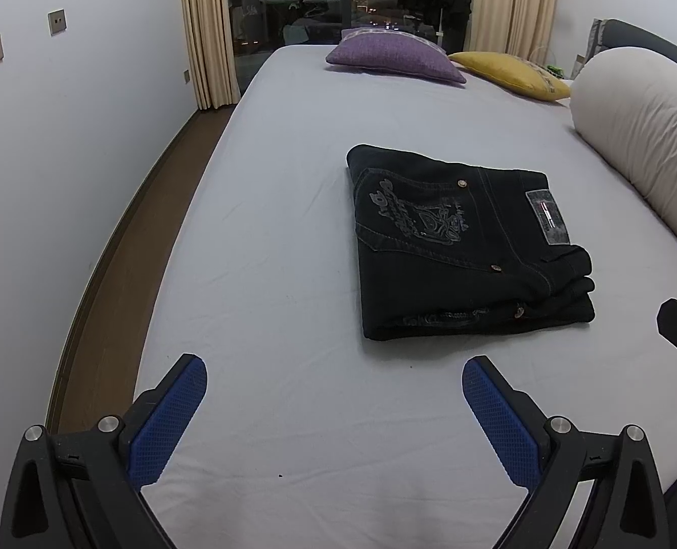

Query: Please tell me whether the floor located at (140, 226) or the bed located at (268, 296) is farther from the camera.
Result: the floor
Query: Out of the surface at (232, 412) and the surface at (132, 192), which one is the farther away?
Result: the surface at (132, 192)
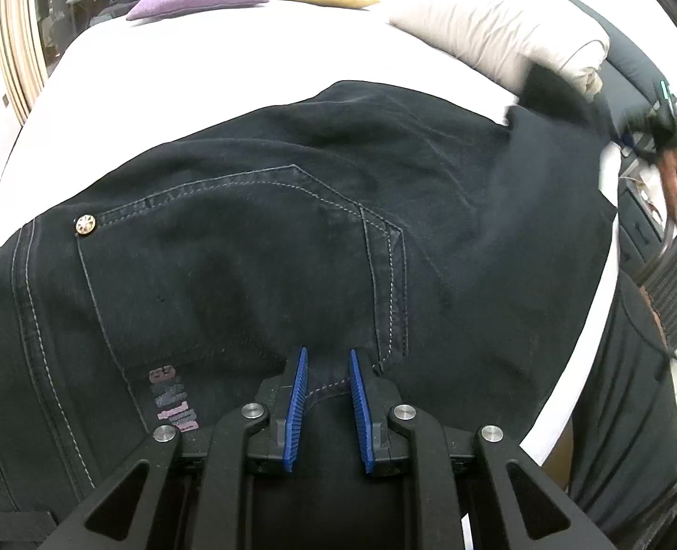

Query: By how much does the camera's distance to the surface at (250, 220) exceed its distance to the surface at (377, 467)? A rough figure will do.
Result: 8 cm
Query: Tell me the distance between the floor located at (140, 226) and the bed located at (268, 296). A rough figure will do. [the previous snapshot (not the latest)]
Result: 150 cm
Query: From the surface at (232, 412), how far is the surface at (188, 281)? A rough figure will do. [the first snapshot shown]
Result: 16 cm
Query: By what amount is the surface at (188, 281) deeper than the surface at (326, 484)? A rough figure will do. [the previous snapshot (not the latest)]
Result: 12 cm
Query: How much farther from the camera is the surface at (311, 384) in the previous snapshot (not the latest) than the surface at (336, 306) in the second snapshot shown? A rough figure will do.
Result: 12 cm
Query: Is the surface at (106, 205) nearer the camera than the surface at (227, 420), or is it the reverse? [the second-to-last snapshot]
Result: the surface at (227, 420)
